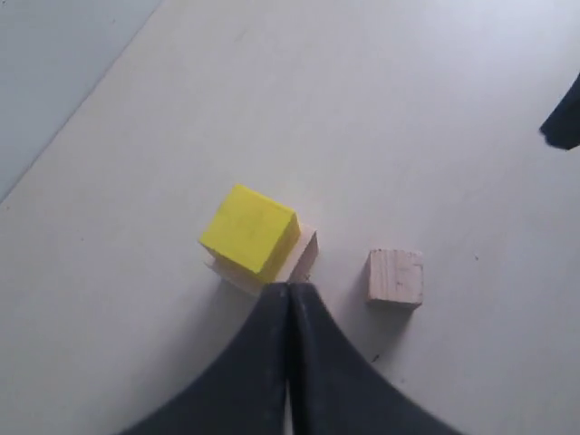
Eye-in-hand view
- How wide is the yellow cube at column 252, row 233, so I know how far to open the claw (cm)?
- around 7.6 cm
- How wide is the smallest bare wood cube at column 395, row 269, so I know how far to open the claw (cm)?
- around 4.9 cm
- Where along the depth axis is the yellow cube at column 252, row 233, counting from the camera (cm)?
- around 35.9 cm
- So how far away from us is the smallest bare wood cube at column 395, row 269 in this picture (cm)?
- around 42.7 cm
